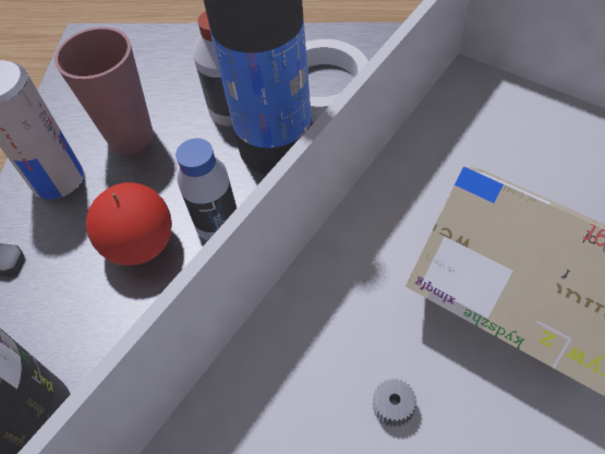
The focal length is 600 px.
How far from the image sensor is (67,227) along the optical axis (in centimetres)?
57.4

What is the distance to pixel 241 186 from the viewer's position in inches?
23.11

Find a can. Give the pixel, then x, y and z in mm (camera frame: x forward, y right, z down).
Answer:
(23, 128), at (512, -236, -83)

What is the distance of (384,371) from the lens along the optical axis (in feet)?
1.546

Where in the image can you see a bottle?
(204,187)

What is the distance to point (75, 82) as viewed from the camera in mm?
528

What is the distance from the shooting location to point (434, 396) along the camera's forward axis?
458mm

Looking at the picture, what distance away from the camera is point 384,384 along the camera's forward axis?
0.449 metres

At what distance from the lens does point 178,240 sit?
0.557 meters

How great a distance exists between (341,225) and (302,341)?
0.117m

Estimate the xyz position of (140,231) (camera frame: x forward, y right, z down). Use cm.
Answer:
(49.8, -13.4, 0.4)

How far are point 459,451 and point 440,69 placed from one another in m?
0.387

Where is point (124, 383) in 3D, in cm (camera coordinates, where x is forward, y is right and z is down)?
(38.3, -11.3, 10.0)

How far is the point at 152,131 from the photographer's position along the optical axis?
24.63 inches
